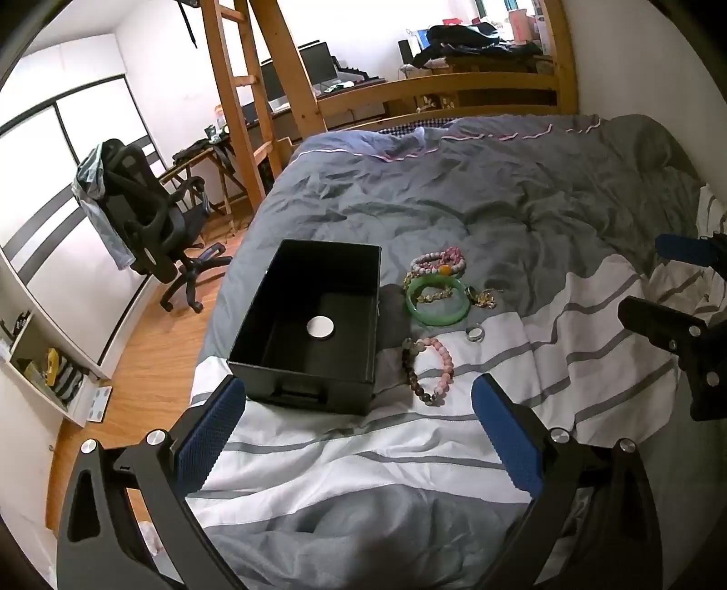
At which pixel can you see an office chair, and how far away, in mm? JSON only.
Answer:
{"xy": [146, 218], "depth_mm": 1088}

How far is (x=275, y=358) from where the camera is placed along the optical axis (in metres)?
0.28

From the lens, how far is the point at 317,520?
0.16m

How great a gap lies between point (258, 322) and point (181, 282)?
1603 mm

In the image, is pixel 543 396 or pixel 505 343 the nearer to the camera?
pixel 543 396

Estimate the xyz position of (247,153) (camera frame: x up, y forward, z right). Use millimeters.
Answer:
(424, 673, -322)

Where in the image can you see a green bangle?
(439, 300)

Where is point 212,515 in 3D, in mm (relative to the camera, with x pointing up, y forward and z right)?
(-176, 155, -122)

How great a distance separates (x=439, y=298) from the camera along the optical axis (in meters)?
0.32

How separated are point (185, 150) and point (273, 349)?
2.02 metres

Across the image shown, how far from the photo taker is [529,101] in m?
0.79

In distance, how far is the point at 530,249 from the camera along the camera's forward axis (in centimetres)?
32.5

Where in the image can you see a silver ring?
[475,335]

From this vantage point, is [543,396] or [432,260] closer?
[543,396]

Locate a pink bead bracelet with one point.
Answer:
[432,370]

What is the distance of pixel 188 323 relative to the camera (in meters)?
1.36

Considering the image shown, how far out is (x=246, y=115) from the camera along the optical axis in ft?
5.20

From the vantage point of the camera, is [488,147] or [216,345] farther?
[488,147]

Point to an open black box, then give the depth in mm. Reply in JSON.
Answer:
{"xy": [314, 327], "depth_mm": 311}

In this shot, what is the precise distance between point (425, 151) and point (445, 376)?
22.95 inches

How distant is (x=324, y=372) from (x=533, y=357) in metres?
0.21

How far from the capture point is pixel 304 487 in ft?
0.58
